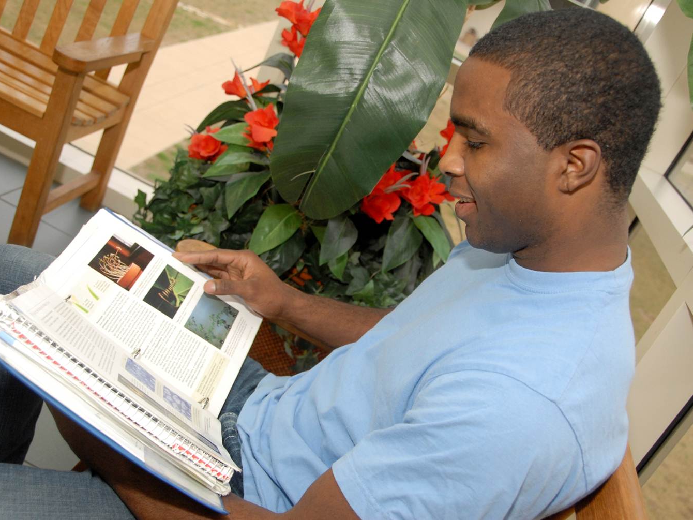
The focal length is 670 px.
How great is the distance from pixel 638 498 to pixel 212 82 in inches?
89.2

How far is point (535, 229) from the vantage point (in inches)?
34.2

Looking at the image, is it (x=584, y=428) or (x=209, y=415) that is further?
(x=209, y=415)

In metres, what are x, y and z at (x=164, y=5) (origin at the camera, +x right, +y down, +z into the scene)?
(-0.62, -0.87, 2.32)

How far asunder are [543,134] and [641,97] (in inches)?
4.7

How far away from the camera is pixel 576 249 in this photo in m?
0.86

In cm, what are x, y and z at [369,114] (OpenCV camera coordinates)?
(4, -24, 111)

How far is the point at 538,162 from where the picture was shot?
827 mm

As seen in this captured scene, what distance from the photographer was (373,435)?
82 centimetres

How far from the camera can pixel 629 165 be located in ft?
2.68

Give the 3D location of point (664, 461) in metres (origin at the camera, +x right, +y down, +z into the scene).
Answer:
(0.71, 0.45, 1.49)

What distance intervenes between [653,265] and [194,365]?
1286 millimetres

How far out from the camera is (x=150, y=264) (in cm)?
116

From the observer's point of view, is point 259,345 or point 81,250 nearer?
point 81,250

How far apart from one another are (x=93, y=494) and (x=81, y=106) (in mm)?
1625

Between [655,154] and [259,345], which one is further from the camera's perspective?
[655,154]

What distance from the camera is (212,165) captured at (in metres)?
1.65

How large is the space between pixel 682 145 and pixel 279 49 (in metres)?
1.26

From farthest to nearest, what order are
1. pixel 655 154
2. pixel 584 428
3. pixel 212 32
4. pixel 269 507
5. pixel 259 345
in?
pixel 212 32
pixel 655 154
pixel 259 345
pixel 269 507
pixel 584 428

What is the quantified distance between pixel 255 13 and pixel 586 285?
6.49 feet

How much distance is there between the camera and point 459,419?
736 millimetres

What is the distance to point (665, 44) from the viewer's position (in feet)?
6.01

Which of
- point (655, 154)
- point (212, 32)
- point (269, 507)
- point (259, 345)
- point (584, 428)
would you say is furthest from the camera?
point (212, 32)
